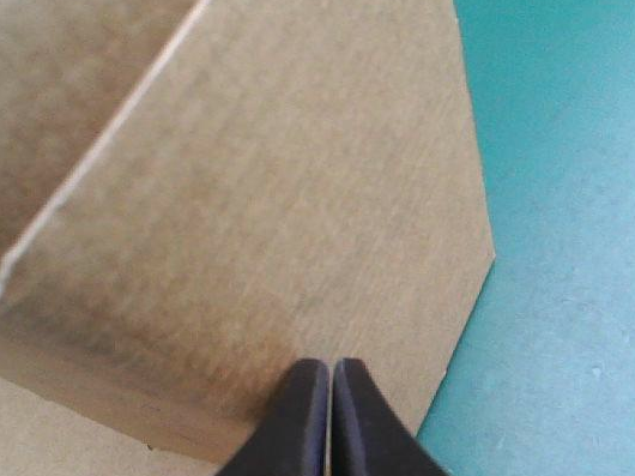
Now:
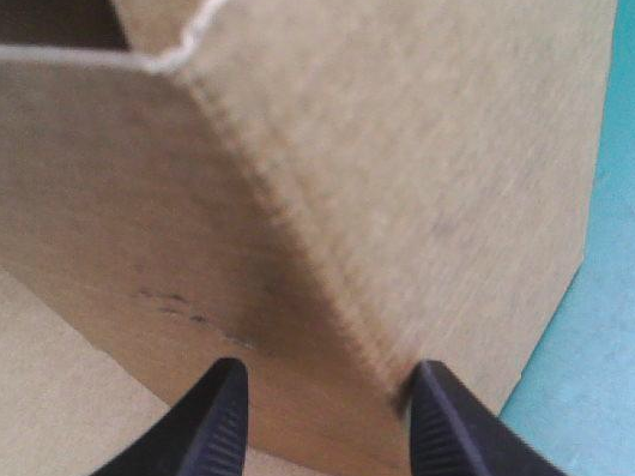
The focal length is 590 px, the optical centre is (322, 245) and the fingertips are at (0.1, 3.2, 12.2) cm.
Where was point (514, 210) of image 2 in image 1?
[392, 256]
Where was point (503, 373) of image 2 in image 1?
[422, 378]
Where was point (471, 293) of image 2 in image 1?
[361, 334]
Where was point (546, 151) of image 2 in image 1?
[416, 199]
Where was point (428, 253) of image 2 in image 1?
[298, 327]
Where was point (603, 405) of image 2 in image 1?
[521, 390]
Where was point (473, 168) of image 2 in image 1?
[329, 249]
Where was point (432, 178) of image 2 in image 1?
[283, 275]
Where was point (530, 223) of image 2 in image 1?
[415, 257]
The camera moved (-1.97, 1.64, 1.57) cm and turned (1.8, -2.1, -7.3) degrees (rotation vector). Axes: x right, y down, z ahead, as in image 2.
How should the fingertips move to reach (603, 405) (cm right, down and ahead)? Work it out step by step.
In image 1: (521, 390)
Lens distortion: small
With the camera's turn undone = (521, 390) rotated by (-1.8, 2.1, 7.3) degrees = (525, 438)
Shift in x = 525 − 603 = -78 px
Pixels from centre = 525 − 322 = 203 px
Depth = (focal length × move right − pixels from centre × move ahead) / shift = (590 × (-1.97) − 203 × 1.57) / (-78) = (-1162.3 − 318.71) / (-78) = -1481.01 / (-78) = 19.0 cm
Right of the camera ≈ 8.9 cm
Down from the camera ≈ 5.1 cm
From the fingertips = (right, down, depth) − fingertips = (8.9, 5.1, 19.0) − (0.1, 3.2, 12.2) = (8.8, 1.9, 6.8) cm
If I closed now, would that point be between the fingertips? no
